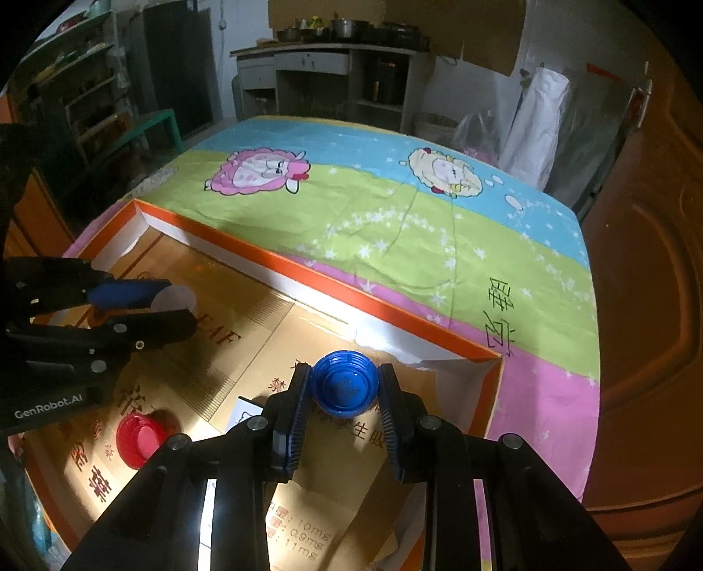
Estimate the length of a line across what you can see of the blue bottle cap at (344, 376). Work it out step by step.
True span: about 3.0 cm
Endpoints: (340, 418), (348, 350)
Span in the image = sqrt((348 - 340)^2 + (418 - 350)^2) = 68 px
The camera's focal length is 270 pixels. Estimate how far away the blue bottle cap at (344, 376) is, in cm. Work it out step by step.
Depth = focal length * true span / span in the image = 270 * 3.0 / 68 = 11.9 cm
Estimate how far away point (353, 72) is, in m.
1.07
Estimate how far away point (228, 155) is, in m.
0.28
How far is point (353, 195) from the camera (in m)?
0.22
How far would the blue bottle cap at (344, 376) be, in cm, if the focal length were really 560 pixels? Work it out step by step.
Depth = focal length * true span / span in the image = 560 * 3.0 / 68 = 24.7 cm
